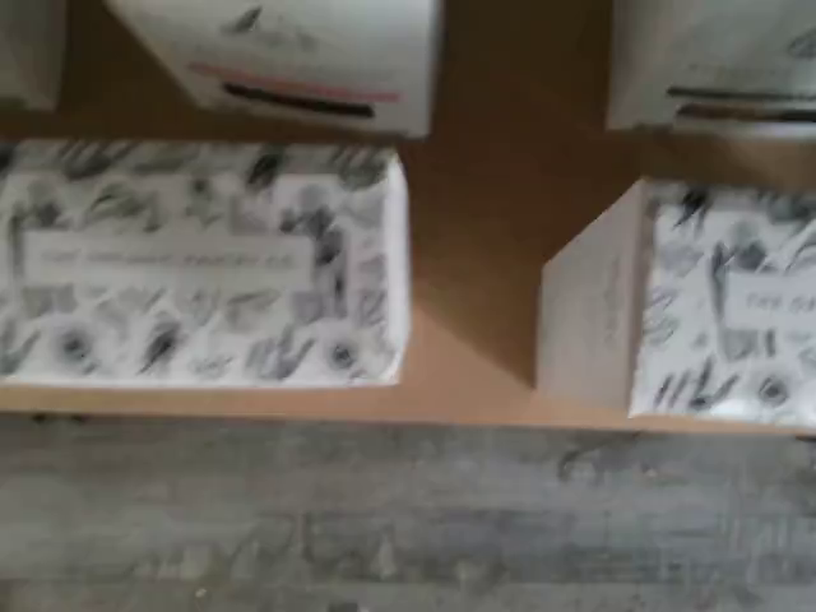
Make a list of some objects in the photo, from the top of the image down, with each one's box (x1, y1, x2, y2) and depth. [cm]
- plain white box: [108, 0, 441, 136], 30.8 cm
- plain white box: [0, 0, 66, 110], 36.9 cm
- plain white box: [608, 0, 816, 136], 31.0 cm
- white patterned box: [0, 142, 411, 388], 20.4 cm
- white patterned box: [538, 180, 816, 426], 20.2 cm

